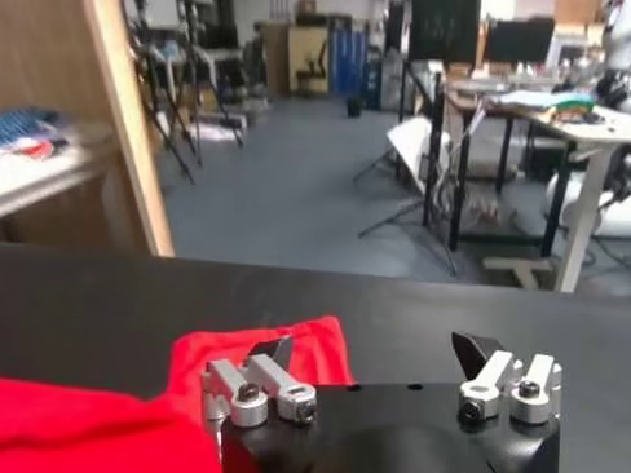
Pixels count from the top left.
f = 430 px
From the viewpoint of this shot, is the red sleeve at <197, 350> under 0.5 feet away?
No.
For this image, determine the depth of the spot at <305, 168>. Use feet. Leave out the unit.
11.6
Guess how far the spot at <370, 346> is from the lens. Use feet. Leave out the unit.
1.2
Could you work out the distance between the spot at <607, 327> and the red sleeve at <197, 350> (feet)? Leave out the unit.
1.2
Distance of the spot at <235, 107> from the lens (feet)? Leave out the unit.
17.8
